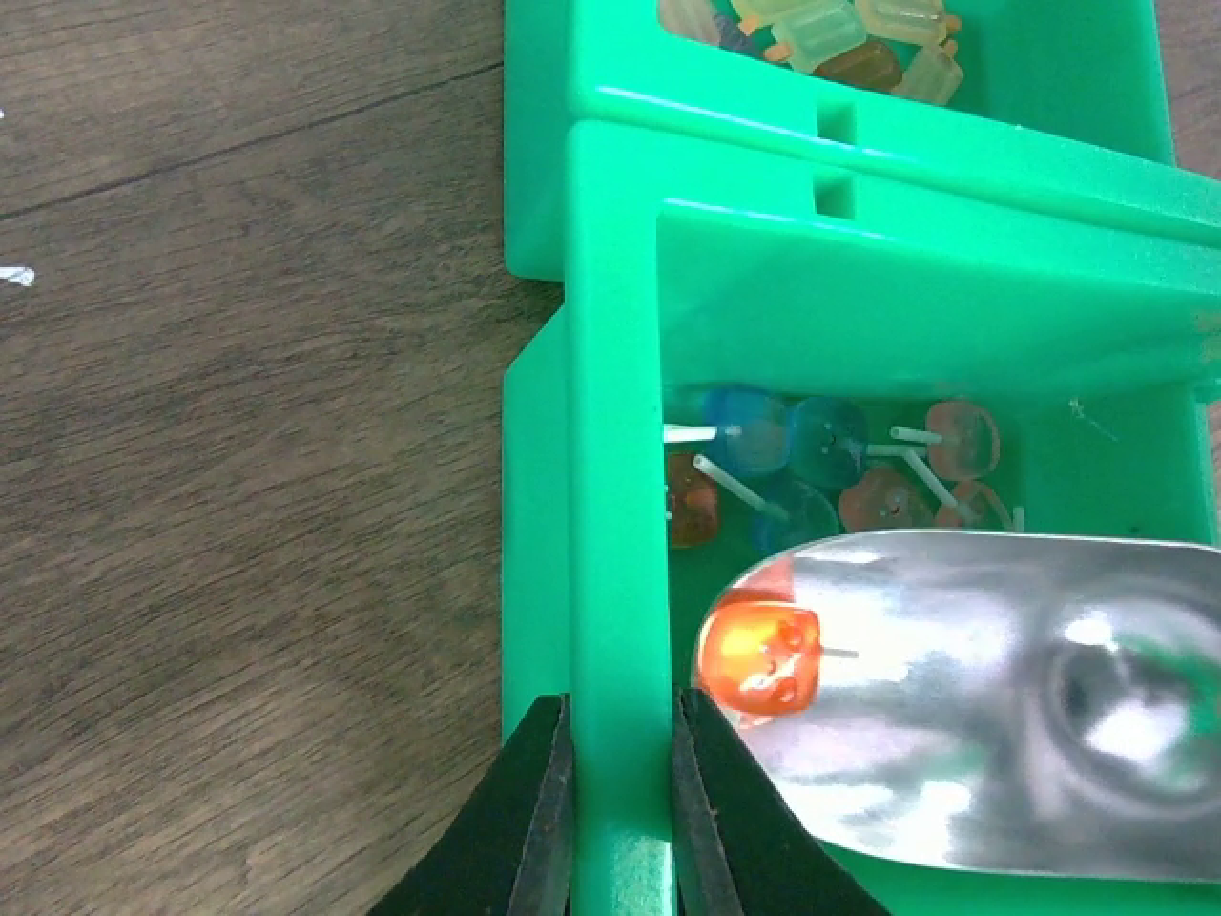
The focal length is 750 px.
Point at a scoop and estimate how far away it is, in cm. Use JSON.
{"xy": [1012, 714], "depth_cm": 13.6}
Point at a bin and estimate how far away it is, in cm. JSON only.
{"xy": [722, 262], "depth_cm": 11.3}
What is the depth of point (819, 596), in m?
0.134
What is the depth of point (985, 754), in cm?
13.4
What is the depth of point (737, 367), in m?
0.158
